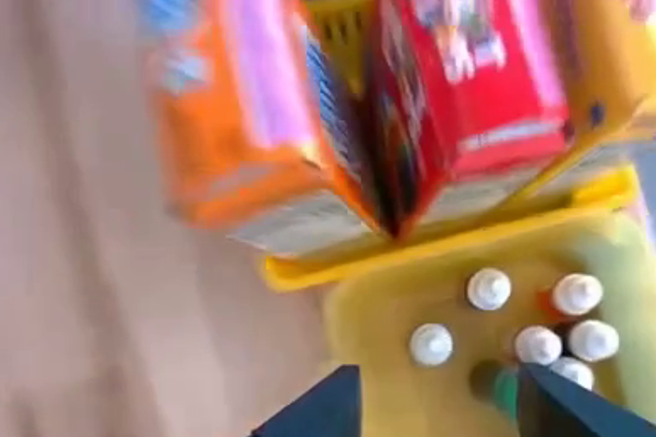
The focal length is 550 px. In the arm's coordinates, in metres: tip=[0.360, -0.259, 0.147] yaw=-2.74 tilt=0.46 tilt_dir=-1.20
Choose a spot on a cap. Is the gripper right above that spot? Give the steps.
Cap: pixel (429, 342)
Spot straight below the gripper: (413, 371)
Error right in the image ~ 0.005 m
Error up in the image ~ 0.013 m
Image right, in the arm's axes = (cos(yaw), sin(yaw)) = (cos(-2.74), sin(-2.74)) = (-0.920, -0.391)
Image up, in the arm's axes = (-sin(yaw), cos(yaw)) = (0.391, -0.920)
Move = error right * image right + error up * image up = 0.005 * (-0.920, -0.391) + 0.013 * (0.391, -0.920) = (0.000, -0.014) m
New position = tip + move = (0.360, -0.259) + (0.000, -0.014) = (0.360, -0.273) m
Distance to move = sqrt(0.000**2 + (-0.014)**2) = 0.014 m
Lined up (within 0.02 m)? 0.014 < 0.02, so yes
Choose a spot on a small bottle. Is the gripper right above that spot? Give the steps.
Small bottle: pixel (490, 283)
Spot straight below the gripper: (413, 371)
Error right in the image ~ 0.029 m
Error up in the image ~ 0.038 m
Image right, in the arm's axes = (cos(yaw), sin(yaw)) = (cos(-2.74), sin(-2.74)) = (-0.920, -0.391)
Image up, in the arm's axes = (-sin(yaw), cos(yaw)) = (0.391, -0.920)
Move = error right * image right + error up * image up = 0.029 * (-0.920, -0.391) + 0.038 * (0.391, -0.920) = (-0.012, -0.046) m
New position = tip + move = (0.360, -0.259) + (-0.012, -0.046) = (0.348, -0.305) m
Distance to move = sqrt((-0.012)**2 + (-0.046)**2) = 0.048 m
Lined up (within 0.02 m)? 0.048 >= 0.02, so no
